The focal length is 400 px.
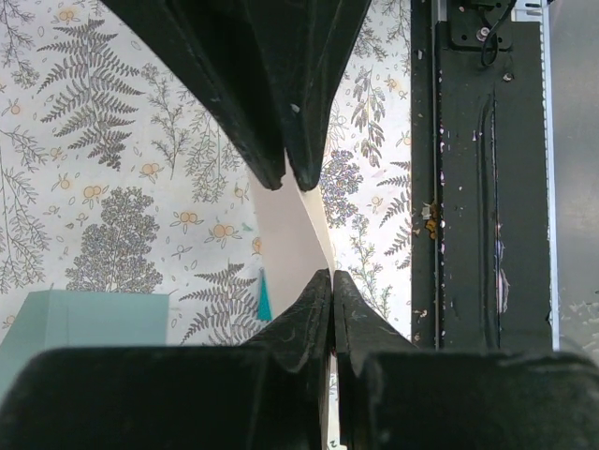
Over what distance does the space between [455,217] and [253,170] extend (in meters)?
0.33

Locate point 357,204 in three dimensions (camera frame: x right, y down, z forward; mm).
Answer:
(62, -21, 415)

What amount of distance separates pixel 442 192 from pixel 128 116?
0.33m

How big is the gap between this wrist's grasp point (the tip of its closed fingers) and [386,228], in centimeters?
27.6

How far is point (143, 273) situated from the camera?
41.0 cm

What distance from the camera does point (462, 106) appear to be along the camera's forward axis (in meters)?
0.42

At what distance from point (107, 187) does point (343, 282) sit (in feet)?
1.18

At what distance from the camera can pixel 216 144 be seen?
1.379ft

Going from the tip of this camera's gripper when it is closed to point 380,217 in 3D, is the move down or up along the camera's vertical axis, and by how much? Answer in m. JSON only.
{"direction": "up", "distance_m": 0.029}

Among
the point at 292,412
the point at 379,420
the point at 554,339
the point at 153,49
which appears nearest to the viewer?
the point at 379,420

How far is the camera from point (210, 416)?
0.03m

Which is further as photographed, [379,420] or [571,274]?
[571,274]

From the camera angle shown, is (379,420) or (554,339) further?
(554,339)

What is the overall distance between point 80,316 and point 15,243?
0.309ft

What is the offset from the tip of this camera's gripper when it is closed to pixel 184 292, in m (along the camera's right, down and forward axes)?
(-0.124, 0.047, 0.260)

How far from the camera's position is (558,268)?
406 millimetres

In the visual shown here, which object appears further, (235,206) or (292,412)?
(235,206)

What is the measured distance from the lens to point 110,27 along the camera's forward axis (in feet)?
1.41

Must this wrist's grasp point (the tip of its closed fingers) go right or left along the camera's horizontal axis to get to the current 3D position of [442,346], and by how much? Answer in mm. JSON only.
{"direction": "right", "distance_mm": 136}

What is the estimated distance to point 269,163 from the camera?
137 mm

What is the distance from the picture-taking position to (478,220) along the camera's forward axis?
413 millimetres

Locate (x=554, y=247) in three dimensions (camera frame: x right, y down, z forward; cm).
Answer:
(27.6, 2.4, 40.8)

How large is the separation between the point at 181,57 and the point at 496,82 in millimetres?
421

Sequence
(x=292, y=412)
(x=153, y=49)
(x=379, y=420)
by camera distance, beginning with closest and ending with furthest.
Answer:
(x=379, y=420) → (x=292, y=412) → (x=153, y=49)

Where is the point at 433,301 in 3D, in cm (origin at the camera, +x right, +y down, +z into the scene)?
(14.2, 8.0, 41.2)

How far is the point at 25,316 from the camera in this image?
1.317 feet

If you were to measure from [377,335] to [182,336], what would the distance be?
0.36 meters
